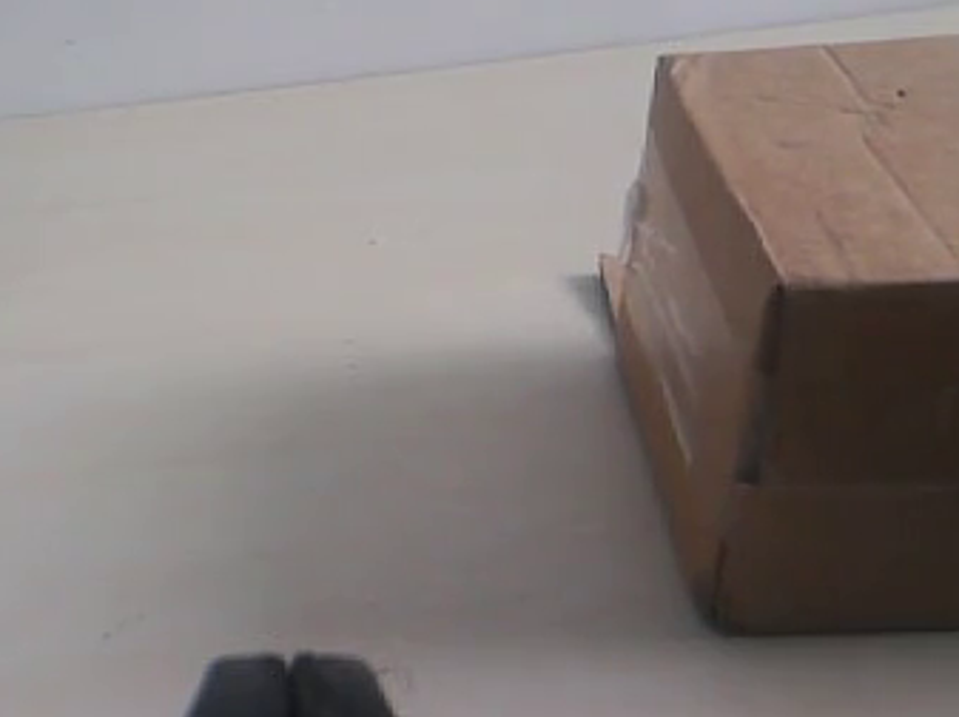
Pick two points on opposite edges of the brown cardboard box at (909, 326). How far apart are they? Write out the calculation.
Actual size ~ 16.1 cm
Edges: (900, 44), (919, 624)
Size in the image = sqrt((919 - 900)**2 + (624 - 44)**2) = 580 px
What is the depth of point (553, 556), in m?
0.40
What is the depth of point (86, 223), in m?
0.59
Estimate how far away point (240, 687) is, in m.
0.11
